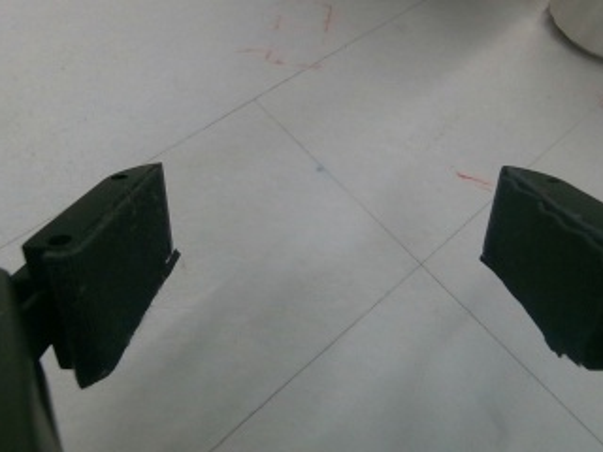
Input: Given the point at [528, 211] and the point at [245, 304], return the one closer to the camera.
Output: The point at [528, 211] is closer to the camera.
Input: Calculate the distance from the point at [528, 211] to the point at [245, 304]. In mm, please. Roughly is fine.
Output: roughly 83 mm
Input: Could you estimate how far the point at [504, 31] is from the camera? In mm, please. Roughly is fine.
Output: About 192 mm.
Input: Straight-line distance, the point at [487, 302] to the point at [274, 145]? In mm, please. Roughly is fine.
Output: The distance is about 93 mm.
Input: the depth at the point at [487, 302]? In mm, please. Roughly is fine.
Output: Roughly 132 mm from the viewpoint.
